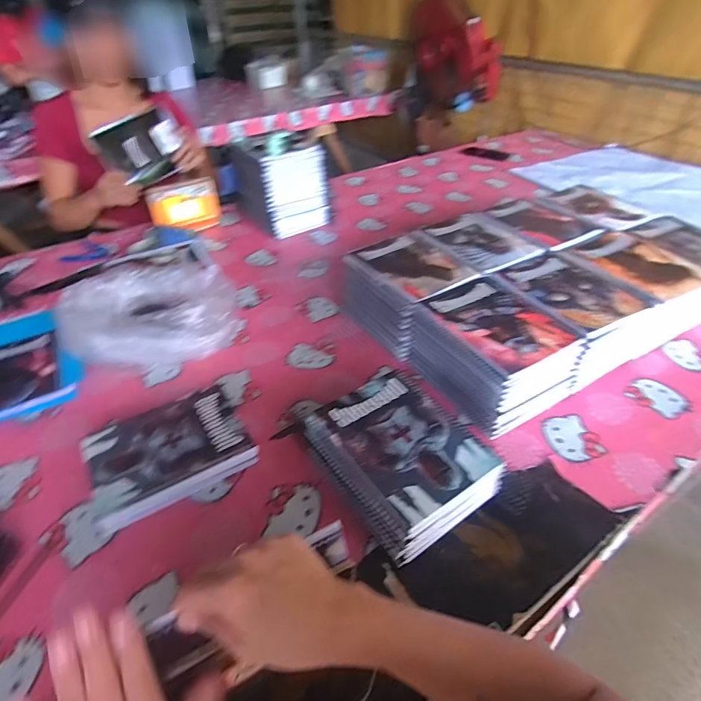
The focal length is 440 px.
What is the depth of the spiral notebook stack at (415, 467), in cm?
56.4
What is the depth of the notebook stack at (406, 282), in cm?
82.2
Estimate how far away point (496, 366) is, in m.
0.63
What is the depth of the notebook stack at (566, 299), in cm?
75.1
